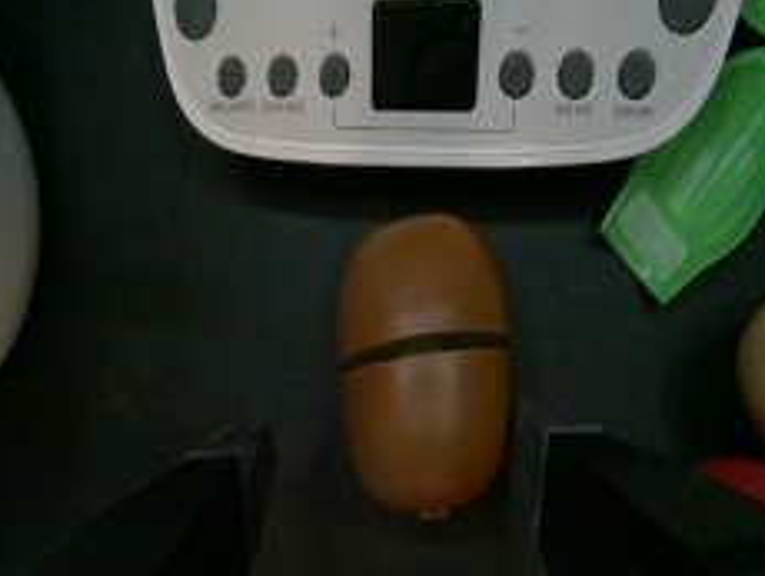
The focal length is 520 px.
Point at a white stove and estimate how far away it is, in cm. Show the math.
Location: (440, 41)
Endpoints: (164, 53), (723, 53)
Span in the image = 723 - 164 = 559 px
Real span ≈ 14.9 cm
Distance from the camera = focal length · real span / span in the image = 520 · 14.9 / 559 = 13.9 cm
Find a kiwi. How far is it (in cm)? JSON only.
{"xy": [427, 357], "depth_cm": 13.4}
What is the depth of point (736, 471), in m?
0.13
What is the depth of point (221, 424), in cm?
17.7
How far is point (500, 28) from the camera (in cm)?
13.5
